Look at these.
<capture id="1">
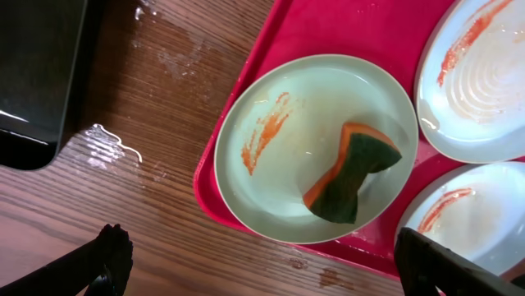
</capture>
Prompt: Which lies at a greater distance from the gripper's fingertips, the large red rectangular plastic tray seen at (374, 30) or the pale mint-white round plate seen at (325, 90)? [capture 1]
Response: The large red rectangular plastic tray.

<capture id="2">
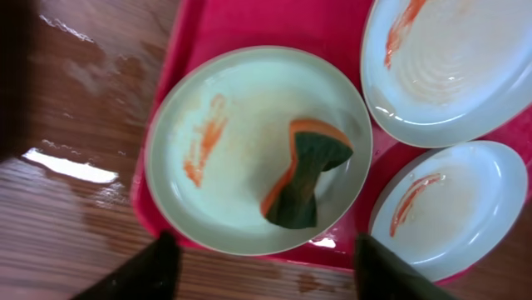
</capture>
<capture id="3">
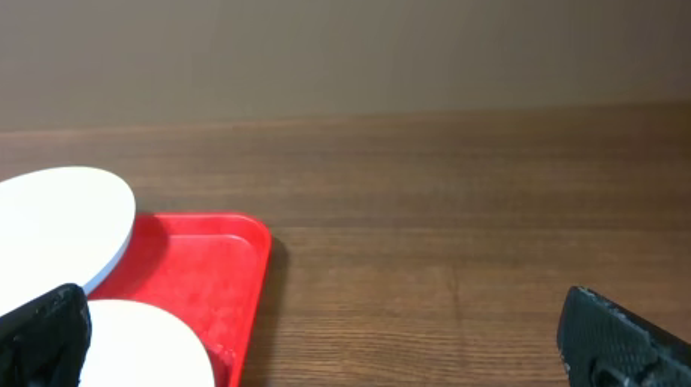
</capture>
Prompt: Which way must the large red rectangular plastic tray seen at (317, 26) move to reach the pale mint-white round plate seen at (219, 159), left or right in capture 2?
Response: Left.

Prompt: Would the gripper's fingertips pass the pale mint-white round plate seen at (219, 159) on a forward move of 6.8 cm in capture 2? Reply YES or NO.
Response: NO.

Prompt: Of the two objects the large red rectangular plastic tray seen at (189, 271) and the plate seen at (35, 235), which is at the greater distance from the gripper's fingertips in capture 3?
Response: The plate.

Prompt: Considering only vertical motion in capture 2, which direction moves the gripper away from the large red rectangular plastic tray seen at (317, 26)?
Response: Down.

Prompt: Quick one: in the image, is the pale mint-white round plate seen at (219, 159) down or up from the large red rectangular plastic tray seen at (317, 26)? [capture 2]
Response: Down.

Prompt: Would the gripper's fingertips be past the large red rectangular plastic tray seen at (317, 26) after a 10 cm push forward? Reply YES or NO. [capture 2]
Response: NO.

